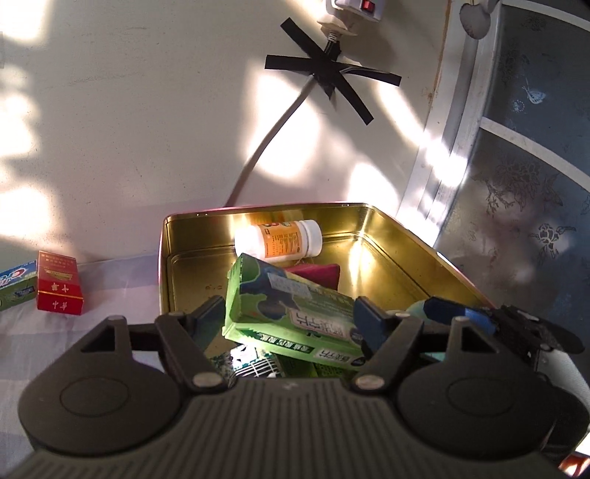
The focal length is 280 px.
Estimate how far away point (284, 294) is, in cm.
21.2
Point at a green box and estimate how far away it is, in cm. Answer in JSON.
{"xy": [291, 310], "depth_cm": 20.0}
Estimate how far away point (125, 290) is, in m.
0.28
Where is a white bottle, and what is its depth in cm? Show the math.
Pixel: (278, 241)
Edges: (234, 247), (322, 239)
Size in pixels = √((322 − 234)² + (247 − 239)²) = 88 px
Real size ≈ 11.4 cm
Distance = focal length × real size / size in pixels = 280 × 11.4 / 88 = 36.3 cm
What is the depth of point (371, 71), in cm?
34.8
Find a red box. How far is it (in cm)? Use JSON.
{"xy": [59, 282], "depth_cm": 22.3}
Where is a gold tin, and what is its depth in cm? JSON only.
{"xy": [398, 254], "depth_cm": 38.1}
